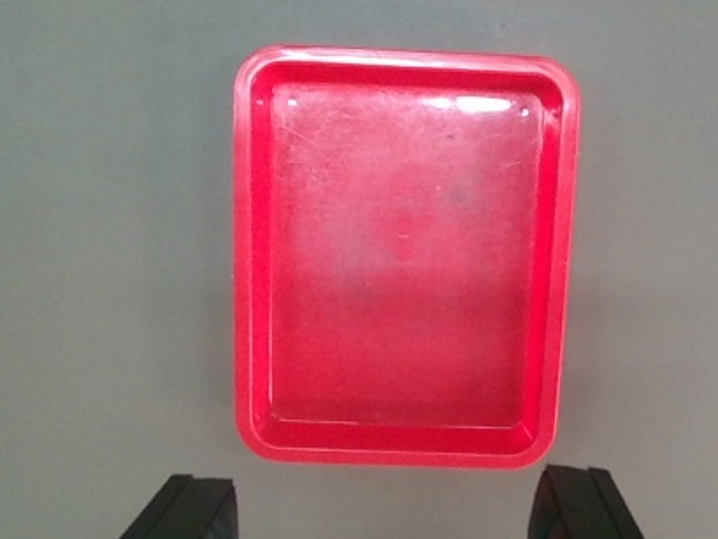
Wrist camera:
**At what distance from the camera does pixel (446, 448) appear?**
22.2 inches

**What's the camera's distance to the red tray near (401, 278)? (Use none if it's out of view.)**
22.3 inches

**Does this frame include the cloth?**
nope

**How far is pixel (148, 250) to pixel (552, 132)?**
13.6 inches

